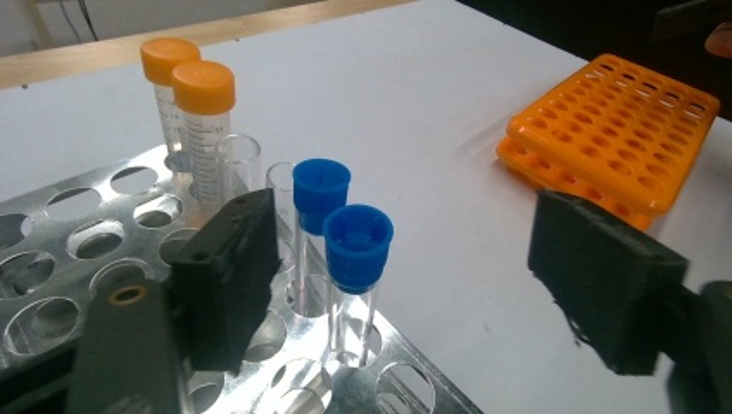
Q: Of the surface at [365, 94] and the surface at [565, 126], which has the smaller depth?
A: surface at [565, 126]
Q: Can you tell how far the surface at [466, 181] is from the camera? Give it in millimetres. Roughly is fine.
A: 312
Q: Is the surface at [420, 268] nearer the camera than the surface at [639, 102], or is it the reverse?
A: surface at [420, 268]
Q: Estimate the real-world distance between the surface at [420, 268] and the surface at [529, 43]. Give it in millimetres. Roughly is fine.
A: 459
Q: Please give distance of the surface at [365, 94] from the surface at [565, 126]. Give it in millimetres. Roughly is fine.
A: 190
